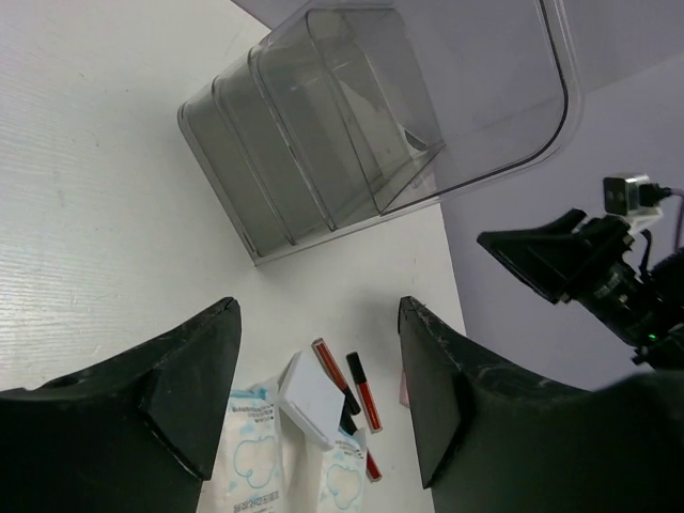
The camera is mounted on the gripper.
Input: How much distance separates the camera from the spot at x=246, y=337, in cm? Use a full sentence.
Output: The distance between the lens and the spot at x=246, y=337 is 41.2 cm.
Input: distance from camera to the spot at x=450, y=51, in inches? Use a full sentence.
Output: The distance from the camera to the spot at x=450, y=51 is 11.0 in.
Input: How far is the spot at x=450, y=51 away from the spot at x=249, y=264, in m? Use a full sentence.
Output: From the spot at x=450, y=51 to the spot at x=249, y=264 it is 0.273 m.
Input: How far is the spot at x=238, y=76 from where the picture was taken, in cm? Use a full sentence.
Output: The spot at x=238, y=76 sits 35.5 cm from the camera.
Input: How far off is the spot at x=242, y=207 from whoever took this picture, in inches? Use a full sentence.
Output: The camera is separated from the spot at x=242, y=207 by 16.7 in.
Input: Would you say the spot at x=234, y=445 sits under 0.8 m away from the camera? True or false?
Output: True.
